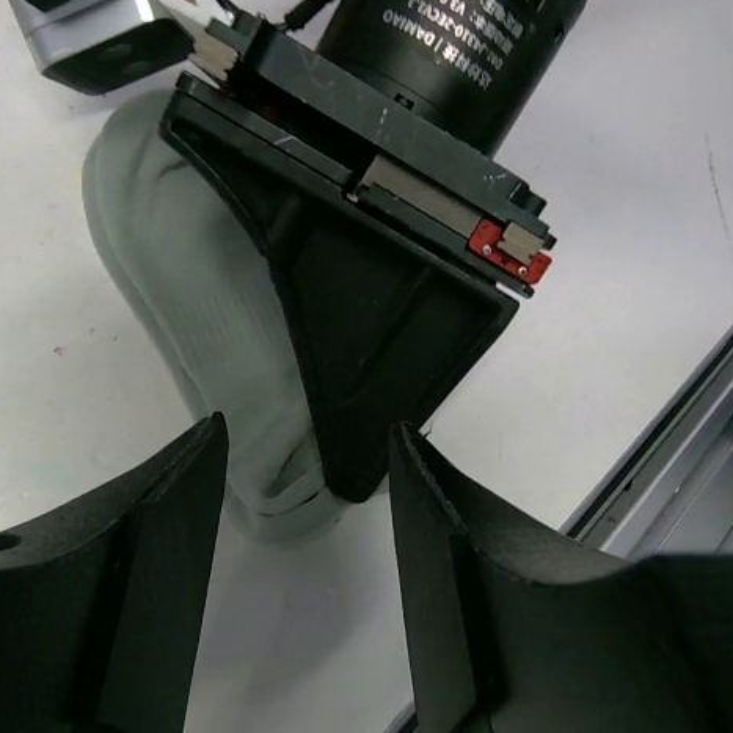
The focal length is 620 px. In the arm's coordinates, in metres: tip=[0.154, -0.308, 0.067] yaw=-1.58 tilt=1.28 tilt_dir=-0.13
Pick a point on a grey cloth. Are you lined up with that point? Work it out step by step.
Grey cloth: at (178, 253)
Spot straight below the gripper: (246, 475)
Offset right in the picture ~ -0.030 m
Offset up in the picture ~ 0.076 m
Picture right, in the arm's axes = (cos(yaw), sin(yaw)) = (cos(-1.58), sin(-1.58)) = (-0.009, -1.000)
Picture up, in the arm's axes = (-sin(yaw), cos(yaw)) = (1.000, -0.009)
Move = offset right * picture right + offset up * picture up = -0.030 * (-0.009, -1.000) + 0.076 * (1.000, -0.009) = (0.076, 0.029) m
New position = tip + move = (0.154, -0.308) + (0.076, 0.029) = (0.230, -0.279) m
Length of the move = sqrt(0.076**2 + 0.029**2) = 0.081 m
Lined up (within 0.02 m)? 0.081 >= 0.02, so no
